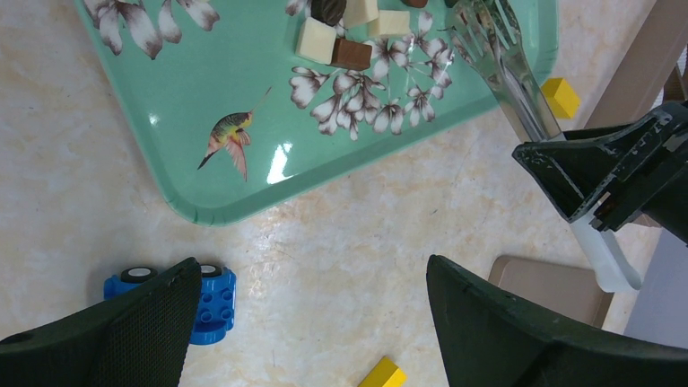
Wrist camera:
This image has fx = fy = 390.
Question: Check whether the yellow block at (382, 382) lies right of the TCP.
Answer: yes

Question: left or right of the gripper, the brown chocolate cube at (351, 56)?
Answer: right

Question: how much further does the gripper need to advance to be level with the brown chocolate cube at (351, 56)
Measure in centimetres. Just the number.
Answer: 21.7

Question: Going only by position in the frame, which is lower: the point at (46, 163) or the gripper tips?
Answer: the gripper tips

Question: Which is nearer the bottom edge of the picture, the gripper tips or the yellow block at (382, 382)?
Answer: the yellow block at (382, 382)

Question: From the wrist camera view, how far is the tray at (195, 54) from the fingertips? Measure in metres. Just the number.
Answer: 0.199

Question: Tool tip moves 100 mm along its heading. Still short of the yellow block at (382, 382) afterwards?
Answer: no

